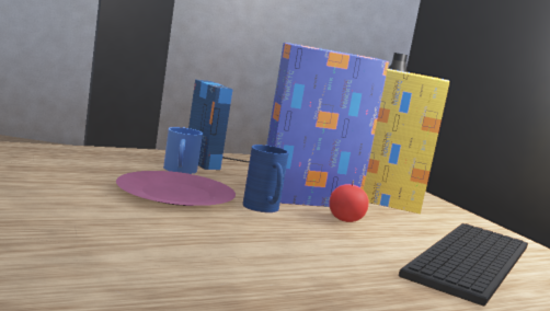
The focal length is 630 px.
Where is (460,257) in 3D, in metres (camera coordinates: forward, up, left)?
(0.982, -0.164, -0.296)

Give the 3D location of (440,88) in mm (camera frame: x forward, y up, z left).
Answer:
(1222, 134, -328)

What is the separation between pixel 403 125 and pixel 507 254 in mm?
342

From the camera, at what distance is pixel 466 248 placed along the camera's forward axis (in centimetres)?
103.8

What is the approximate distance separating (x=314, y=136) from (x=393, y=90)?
0.20 metres

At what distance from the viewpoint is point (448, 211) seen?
1.33 metres

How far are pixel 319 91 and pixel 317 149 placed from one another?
11.0cm

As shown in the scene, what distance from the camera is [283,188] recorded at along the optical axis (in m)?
1.18

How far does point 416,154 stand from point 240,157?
1.502 feet

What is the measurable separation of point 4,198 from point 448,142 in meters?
1.05

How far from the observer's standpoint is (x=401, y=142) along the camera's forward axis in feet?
4.13

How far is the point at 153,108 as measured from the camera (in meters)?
2.92

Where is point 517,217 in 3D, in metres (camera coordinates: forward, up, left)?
(1.384, -0.140, -0.550)

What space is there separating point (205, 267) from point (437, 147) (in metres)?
0.96

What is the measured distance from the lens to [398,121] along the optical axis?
1.25 metres

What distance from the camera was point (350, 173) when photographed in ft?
3.97

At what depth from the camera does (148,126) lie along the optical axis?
2.94 meters

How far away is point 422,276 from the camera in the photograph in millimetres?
887
